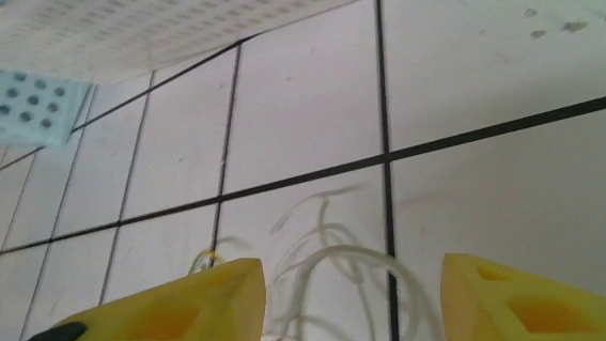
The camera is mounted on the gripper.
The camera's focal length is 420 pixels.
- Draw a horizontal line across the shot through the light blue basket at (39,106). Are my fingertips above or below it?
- The fingertips appear below the light blue basket at (39,106) in the shot.
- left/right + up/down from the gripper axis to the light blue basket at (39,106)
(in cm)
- You'd move 26.1 cm to the left and 7.3 cm down.
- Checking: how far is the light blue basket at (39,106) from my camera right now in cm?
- 35.6 cm.
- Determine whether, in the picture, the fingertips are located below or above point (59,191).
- In the picture, the fingertips are below point (59,191).
